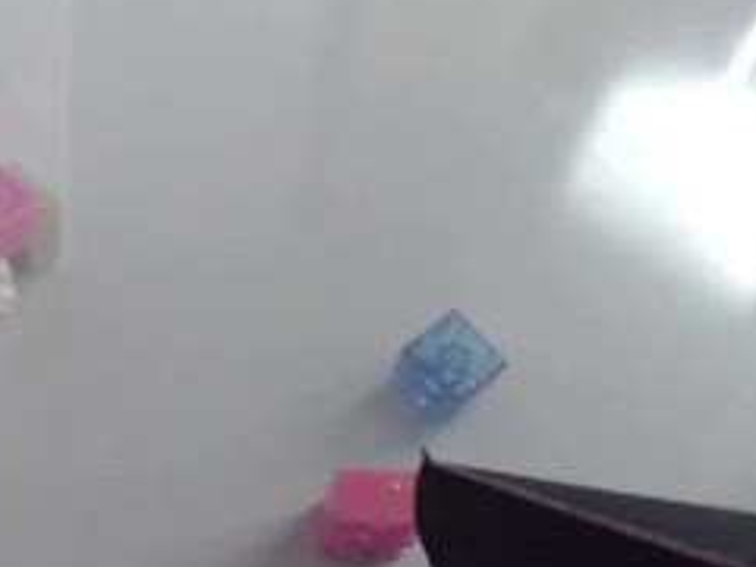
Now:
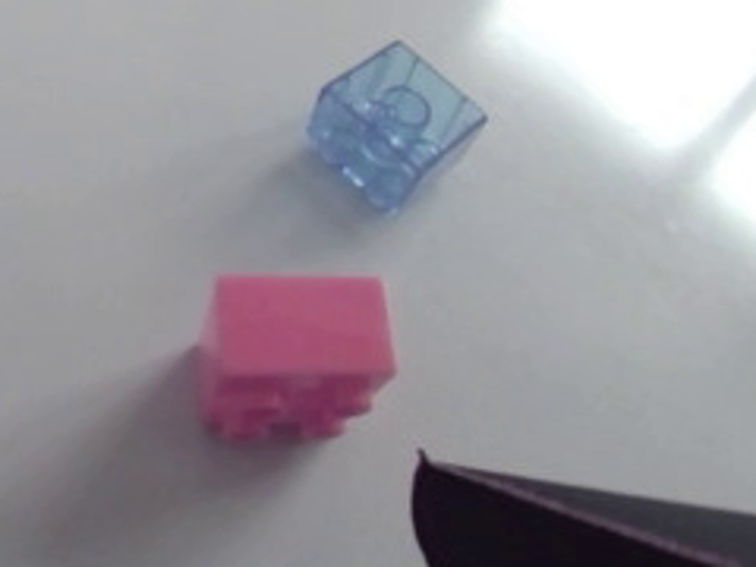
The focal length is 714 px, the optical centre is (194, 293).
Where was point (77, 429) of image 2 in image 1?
[247, 549]
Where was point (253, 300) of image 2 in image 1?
[358, 479]
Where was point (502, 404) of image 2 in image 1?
hidden
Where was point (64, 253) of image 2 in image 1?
[241, 444]
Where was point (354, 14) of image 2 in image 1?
[431, 275]
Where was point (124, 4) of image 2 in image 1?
[276, 269]
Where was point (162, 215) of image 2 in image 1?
[301, 422]
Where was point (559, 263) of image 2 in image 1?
[554, 453]
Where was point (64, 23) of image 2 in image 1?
[237, 282]
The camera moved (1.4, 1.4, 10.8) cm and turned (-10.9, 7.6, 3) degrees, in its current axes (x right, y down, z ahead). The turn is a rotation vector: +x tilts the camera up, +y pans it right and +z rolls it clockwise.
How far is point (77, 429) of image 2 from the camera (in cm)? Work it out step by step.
Match in image 1: (247, 549)
Lens distortion: too large to triangulate
Depth: about 14.2 cm
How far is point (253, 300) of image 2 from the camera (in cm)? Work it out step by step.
Match in image 1: (358, 479)
Lens distortion: too large to triangulate
Depth: about 12.4 cm
